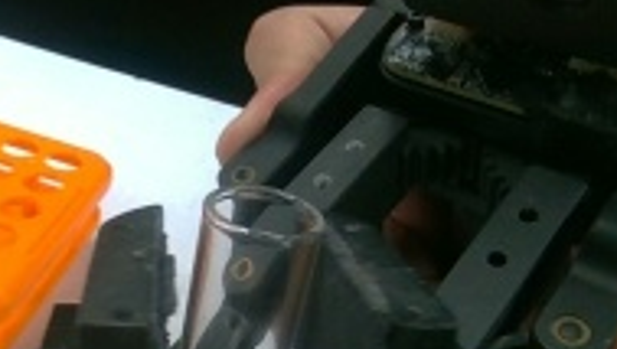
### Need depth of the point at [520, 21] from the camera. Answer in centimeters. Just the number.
12.3

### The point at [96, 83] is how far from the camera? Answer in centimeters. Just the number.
49.7

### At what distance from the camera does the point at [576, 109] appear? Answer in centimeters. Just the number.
12.9

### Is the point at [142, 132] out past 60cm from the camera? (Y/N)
N

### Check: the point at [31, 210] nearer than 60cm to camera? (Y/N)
Y

